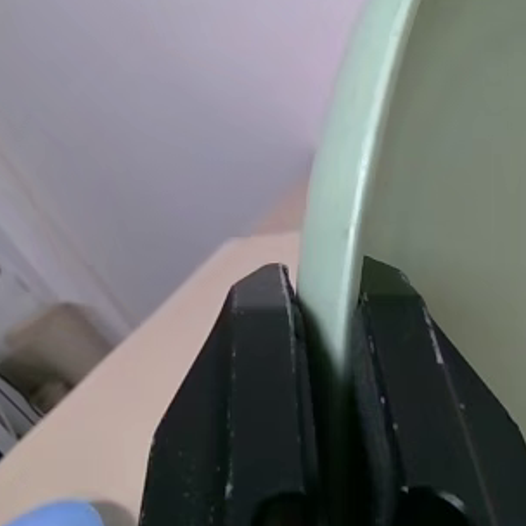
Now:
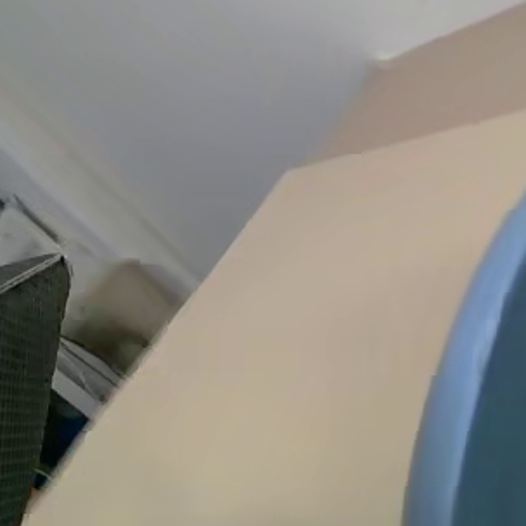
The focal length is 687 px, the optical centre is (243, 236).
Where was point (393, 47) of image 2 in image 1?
hidden
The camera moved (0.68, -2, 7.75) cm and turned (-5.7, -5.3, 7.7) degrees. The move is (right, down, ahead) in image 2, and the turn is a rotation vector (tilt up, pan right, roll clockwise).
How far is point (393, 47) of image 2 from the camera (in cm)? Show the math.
Same point in image 1: hidden, so can't triangulate
Estimated depth: about 82.2 cm
